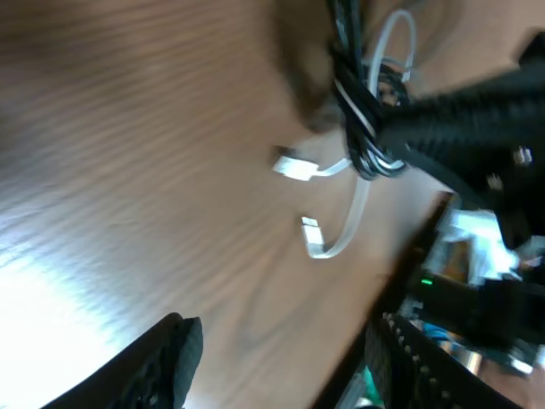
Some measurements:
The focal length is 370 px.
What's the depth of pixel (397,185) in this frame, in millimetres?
Around 413 mm.
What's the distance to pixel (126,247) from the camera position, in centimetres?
Around 15.5 cm.
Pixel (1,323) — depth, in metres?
Around 0.124 m.
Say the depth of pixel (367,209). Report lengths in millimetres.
Around 356 mm.
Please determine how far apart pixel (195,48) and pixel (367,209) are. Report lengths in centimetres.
Around 24.4 cm.
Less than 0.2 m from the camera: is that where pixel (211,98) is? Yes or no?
Yes.
